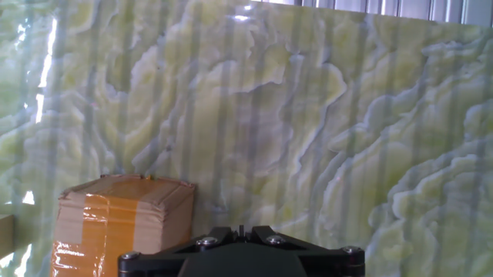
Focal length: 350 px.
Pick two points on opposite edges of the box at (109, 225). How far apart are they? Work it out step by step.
Real span: about 13.8 cm
Endpoints: (55, 225), (190, 225)
Span in the image = 190 - 55 = 135 px
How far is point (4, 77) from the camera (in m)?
0.409
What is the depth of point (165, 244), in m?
0.316
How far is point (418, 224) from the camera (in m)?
0.422
